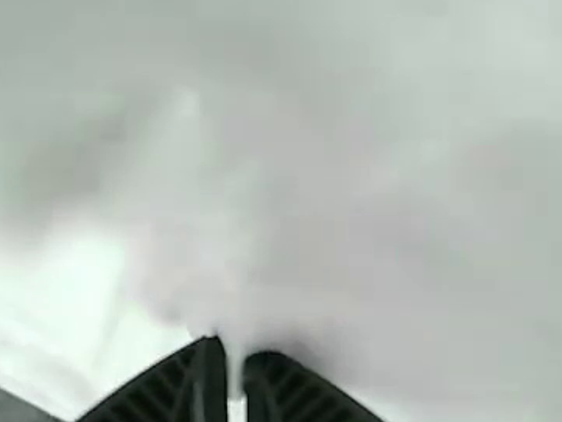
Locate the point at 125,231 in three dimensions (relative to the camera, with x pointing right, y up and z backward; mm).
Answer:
(-36, -5, -161)

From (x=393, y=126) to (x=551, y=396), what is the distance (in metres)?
0.08

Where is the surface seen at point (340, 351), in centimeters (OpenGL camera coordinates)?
(1.4, -3.4, -17.0)

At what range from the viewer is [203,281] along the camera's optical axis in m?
0.16

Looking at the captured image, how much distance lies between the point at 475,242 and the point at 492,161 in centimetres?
2.0

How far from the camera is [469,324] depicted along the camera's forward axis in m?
0.17

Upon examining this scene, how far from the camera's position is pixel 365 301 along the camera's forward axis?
0.558ft

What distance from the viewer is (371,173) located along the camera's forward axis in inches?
6.44

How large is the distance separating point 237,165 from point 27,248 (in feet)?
0.17

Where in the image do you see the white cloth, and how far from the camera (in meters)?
(288, 148), 0.160 meters

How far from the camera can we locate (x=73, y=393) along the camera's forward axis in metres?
0.17

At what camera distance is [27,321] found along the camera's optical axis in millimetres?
162

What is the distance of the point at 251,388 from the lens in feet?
0.43

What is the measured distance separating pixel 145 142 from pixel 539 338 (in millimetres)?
108

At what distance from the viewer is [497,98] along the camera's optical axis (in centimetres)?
15.8
